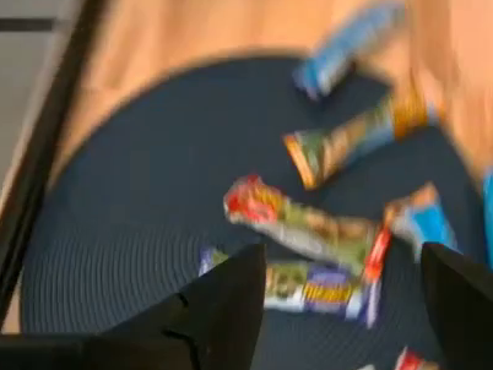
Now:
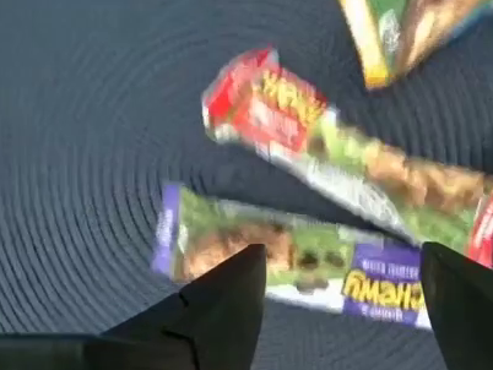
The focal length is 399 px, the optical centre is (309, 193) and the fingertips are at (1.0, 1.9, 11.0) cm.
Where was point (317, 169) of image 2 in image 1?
[284, 231]
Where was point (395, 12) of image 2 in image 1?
[315, 155]
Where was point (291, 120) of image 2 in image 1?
[268, 206]
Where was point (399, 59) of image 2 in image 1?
[319, 175]
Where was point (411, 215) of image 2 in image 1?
[333, 248]
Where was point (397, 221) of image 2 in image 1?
[327, 252]
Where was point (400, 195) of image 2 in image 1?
[326, 238]
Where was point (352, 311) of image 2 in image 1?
[308, 307]
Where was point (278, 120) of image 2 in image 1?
[262, 207]
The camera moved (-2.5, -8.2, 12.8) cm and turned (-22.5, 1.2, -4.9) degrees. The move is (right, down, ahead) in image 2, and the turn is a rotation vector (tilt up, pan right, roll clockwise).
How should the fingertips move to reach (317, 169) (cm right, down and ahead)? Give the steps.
Match in image 1: (284, 231)
Lens distortion: small
Without the rotation = (284, 231) rotated by (22.5, -1.2, 4.9) degrees = (278, 68)
Disparity in y = 68 - 169 = -101 px
Pixels from centre = 68 - 193 = -125 px
Depth = (focal length · move down - pixels from centre · move ahead) / disparity = (399 · (-8.2) - (-125) · 12.8) / (-101) = (-3271.8 - (-1600)) / (-101) = -1671.8 / (-101) = 16.6 cm
Right of the camera = (x - centre x) · depth / focal length = (317 - 309) · 16.6 / 399 = 0.3 cm
Down from the camera = (y - centre y) · depth / focal length = (169 - 193) · 16.6 / 399 = -1.0 cm
From the fingertips = (right, down, depth) - fingertips = (0.3, -1.0, 16.6) - (1.0, 1.9, 11.0) = (-0.7, -2.9, 5.6) cm
Is that point where the fingertips would close? no
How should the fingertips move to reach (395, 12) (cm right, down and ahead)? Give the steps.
Match in image 1: (315, 155)
Lens distortion: small
Without the rotation = (315, 155) rotated by (22.5, -1.2, 4.9) degrees = (318, -18)
Disparity in x = 318 - 395 = -77 px
Pixels from centre = 318 - 309 = 9 px
Depth = (focal length · move right - pixels from centre · move ahead) / disparity = (399 · (-2.5) - 9 · 12.8) / (-77) = (-997.5 - 115.2) / (-77) = -1112.7 / (-77) = 14.5 cm
Right of the camera = (x - centre x) · depth / focal length = (395 - 309) · 14.5 / 399 = 3.1 cm
Down from the camera = (y - centre y) · depth / focal length = (12 - 193) · 14.5 / 399 = -6.6 cm
From the fingertips = (right, down, depth) - fingertips = (3.1, -6.6, 14.5) - (1.0, 1.9, 11.0) = (2.1, -8.5, 3.5) cm
Is that point where the fingertips would close? no
